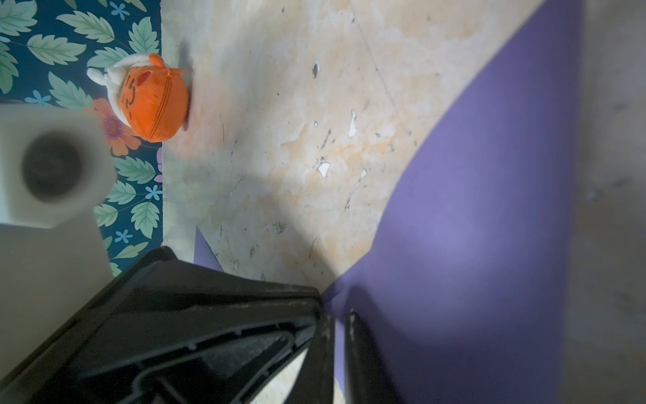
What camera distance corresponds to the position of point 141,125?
24.7 cm

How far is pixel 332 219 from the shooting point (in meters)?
0.10

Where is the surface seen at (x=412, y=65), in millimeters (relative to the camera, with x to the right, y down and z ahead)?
(25, -39, 72)

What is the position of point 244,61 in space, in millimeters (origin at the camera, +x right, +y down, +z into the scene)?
(-61, -86, 154)

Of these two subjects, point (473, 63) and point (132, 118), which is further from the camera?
point (132, 118)

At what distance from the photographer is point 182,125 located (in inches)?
10.88

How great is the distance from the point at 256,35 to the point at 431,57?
120mm

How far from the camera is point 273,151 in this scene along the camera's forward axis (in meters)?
0.13

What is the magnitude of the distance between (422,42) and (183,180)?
0.30 m

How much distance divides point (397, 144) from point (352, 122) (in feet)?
0.07

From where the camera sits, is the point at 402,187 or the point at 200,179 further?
the point at 200,179

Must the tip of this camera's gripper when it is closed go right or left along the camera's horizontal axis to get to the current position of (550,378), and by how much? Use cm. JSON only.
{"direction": "right", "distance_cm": 4.8}

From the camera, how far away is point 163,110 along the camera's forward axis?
0.797 feet

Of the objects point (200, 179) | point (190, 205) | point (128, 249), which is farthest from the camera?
point (128, 249)

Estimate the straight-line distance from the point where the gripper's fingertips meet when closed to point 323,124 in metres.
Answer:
0.08

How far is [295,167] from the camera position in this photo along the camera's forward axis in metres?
0.12

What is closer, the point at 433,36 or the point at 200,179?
the point at 433,36

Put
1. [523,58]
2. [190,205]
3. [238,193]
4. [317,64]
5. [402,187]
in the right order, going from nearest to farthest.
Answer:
[523,58] < [402,187] < [317,64] < [238,193] < [190,205]

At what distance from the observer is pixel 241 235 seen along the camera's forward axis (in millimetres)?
163

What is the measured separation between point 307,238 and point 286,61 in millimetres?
87

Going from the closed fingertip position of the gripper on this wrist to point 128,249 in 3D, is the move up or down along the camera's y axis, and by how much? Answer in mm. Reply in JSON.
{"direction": "down", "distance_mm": 60}

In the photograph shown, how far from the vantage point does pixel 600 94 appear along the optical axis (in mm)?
45

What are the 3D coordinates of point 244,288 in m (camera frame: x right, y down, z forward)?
(-0.036, 0.035, 0.092)

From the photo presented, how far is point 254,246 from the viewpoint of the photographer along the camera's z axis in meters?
0.15

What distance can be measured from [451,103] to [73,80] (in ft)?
2.24

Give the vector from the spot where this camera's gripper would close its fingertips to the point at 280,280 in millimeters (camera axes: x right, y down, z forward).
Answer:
(-31, -6, 34)

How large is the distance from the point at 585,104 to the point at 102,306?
14.9cm
